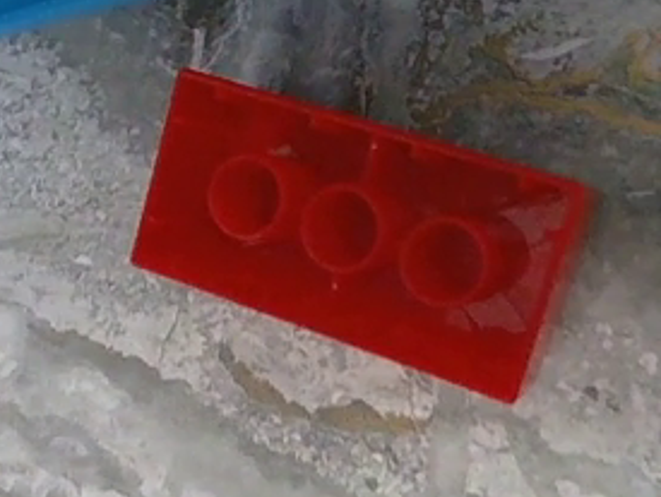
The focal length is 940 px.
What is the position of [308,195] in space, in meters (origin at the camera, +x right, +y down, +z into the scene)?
(-0.003, -0.008, 0.140)

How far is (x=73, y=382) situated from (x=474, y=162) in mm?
94

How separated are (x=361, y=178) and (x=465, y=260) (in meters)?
0.019

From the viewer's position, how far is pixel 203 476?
0.563ft

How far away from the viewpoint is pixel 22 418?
0.611ft

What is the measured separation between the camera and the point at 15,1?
0.150 meters

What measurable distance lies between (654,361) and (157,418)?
8.9 cm

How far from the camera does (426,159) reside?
0.439 ft

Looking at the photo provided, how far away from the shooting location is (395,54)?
0.156 metres

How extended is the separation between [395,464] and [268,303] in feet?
0.125

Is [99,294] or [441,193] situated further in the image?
[99,294]

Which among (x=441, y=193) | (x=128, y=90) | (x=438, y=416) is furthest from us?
(x=128, y=90)

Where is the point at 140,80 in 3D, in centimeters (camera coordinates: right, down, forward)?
(-3.4, -3.1, 17.4)

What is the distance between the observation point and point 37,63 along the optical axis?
182 mm

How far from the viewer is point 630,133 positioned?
0.466ft

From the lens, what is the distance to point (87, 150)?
0.587 ft

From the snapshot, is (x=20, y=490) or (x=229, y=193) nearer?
(x=229, y=193)
